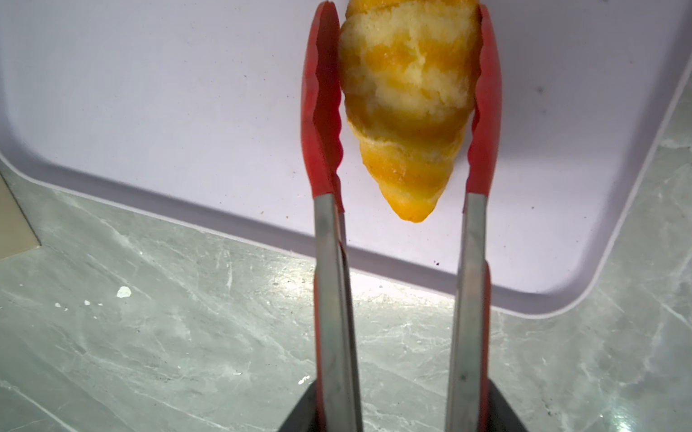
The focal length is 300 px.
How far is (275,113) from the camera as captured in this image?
18.7 cm

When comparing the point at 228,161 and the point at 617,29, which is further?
the point at 228,161

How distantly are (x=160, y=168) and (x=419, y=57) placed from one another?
0.18 meters

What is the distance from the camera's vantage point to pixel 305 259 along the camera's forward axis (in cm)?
21.1

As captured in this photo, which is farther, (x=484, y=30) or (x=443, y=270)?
(x=443, y=270)

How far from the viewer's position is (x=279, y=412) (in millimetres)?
254

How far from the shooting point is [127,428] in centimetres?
30.4

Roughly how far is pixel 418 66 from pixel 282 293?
168mm

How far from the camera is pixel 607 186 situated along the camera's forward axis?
14.5 cm

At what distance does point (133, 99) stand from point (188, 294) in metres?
0.12

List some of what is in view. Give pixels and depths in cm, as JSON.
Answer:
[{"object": "lavender tray", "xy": [135, 100], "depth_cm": 21.0}]

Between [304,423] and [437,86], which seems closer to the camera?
[304,423]

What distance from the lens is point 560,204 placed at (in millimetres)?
154

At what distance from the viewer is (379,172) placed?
127mm

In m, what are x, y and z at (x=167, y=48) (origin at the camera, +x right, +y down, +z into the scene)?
(-0.098, -0.089, 0.195)

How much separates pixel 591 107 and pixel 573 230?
2.50 inches

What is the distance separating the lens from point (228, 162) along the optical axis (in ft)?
0.67

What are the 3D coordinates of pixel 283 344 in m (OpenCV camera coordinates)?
(-0.043, 0.089, 0.235)
